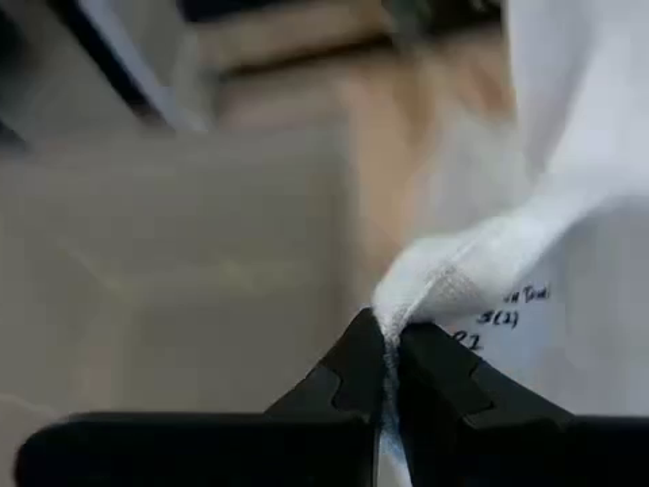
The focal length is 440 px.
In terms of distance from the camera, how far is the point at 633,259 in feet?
1.257

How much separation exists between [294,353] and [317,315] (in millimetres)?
43

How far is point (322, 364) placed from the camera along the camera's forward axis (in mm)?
72

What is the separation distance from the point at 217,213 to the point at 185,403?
185mm

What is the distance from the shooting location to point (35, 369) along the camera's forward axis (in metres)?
0.383

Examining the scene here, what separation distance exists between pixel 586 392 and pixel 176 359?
376 millimetres

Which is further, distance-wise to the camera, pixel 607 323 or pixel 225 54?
pixel 225 54

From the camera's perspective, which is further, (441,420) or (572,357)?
(572,357)

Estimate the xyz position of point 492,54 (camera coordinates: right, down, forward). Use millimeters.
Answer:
(234, -262, 595)

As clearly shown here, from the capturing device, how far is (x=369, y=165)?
537 millimetres

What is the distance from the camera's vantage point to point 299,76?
2.228 ft

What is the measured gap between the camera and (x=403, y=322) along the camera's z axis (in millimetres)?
91

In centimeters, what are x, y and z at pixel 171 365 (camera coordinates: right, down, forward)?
(-15.3, 12.2, 44.5)

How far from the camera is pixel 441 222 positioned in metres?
0.464

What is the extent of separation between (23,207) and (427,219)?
36.8cm

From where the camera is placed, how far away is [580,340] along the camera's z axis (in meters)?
0.358

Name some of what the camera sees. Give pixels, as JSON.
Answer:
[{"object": "towel", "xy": [430, 292]}]
